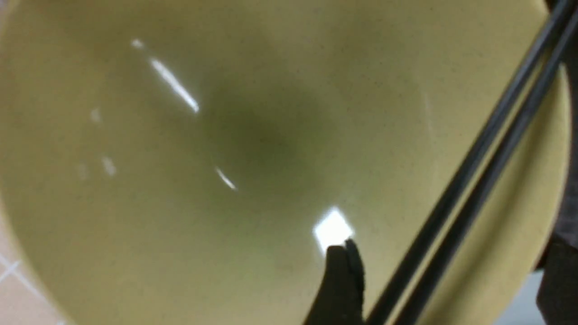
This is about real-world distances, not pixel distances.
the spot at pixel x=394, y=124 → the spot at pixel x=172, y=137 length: 12.0 centimetres
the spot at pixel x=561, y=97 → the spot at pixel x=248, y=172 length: 15.5 centimetres
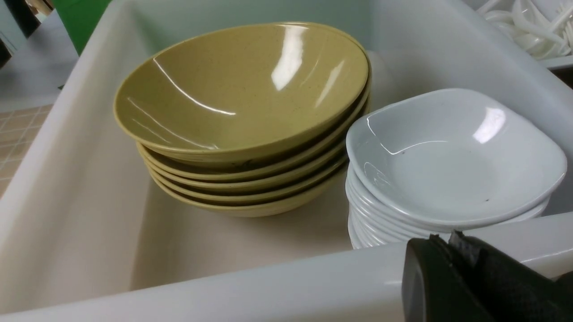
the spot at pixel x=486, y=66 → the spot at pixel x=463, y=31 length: 5.0 centimetres
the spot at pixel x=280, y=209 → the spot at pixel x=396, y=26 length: 34.0 centimetres
